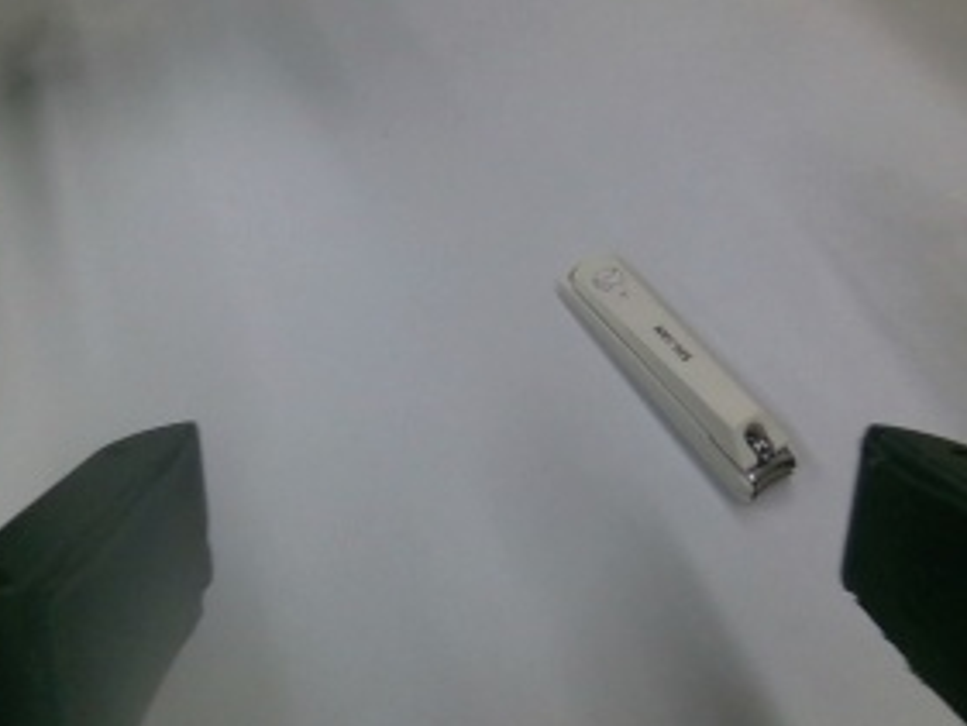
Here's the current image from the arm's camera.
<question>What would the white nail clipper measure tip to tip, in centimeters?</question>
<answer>About 6.8 cm.</answer>
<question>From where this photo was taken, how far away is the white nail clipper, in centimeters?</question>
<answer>About 15.2 cm.</answer>
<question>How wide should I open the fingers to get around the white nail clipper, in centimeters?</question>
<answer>About 1.6 cm.</answer>
